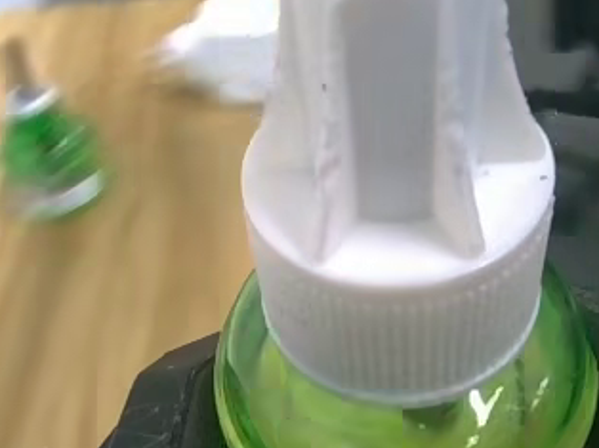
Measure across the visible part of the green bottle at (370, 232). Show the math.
Physical size ≈ 2.6 cm
Endpoints: (255, 256), (552, 196)
Size in the image = √((552 - 255)² + (256 - 196)²) = 303 px
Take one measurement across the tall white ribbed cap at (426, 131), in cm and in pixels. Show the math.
Physical size ≈ 2.5 cm
Endpoints: (265, 108), (551, 149)
Size in the image = √((551 - 265)² + (149 - 108)²) = 289 px
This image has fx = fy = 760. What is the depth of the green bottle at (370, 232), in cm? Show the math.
Distance = focal length × physical size / size in the image = 760 × 2.6 / 303 = 6.5 cm
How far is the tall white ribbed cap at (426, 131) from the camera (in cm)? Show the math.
Distance = focal length × physical size / size in the image = 760 × 2.5 / 289 = 6.6 cm
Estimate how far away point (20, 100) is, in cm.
33.1
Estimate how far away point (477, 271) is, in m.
0.06
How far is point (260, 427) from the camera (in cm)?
7.6
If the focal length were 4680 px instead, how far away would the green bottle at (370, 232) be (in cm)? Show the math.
Distance = focal length × physical size / size in the image = 4680 × 2.6 / 303 = 40.2 cm
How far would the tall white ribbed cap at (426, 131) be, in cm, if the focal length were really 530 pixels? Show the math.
Distance = focal length × physical size / size in the image = 530 × 2.5 / 289 = 4.6 cm
